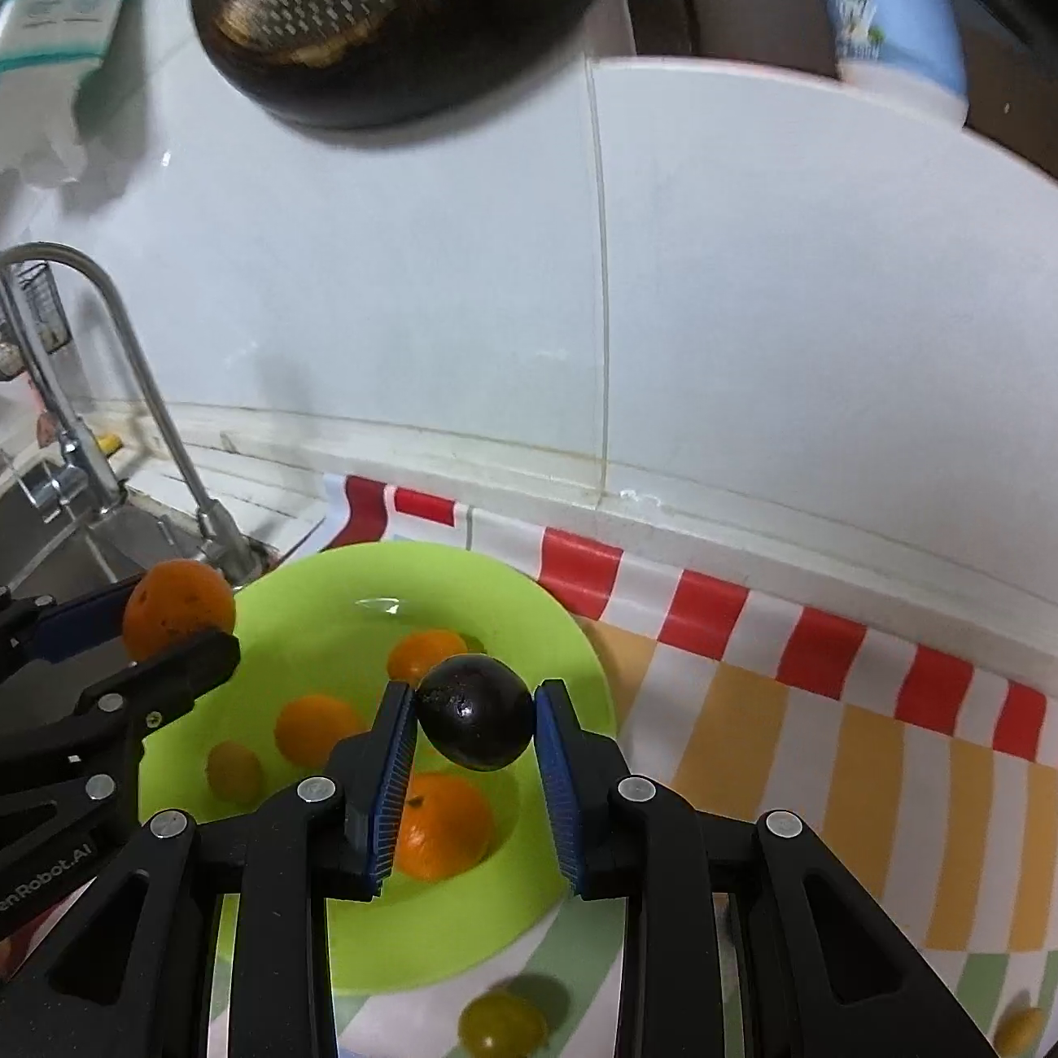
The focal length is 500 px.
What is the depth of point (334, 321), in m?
0.258
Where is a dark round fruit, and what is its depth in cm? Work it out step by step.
Position in the image: (476, 709)
Edges: (428, 672), (524, 751)
Size in the image = √((524 - 428)² + (751 - 672)²) = 124 px
Real size ≈ 3.0 cm
Distance = focal length × real size / size in the image = 500 × 3.0 / 124 = 12.1 cm
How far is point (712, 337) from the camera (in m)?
0.169
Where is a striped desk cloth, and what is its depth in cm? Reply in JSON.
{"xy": [834, 733], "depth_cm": 17.5}
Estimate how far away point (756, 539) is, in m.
0.211
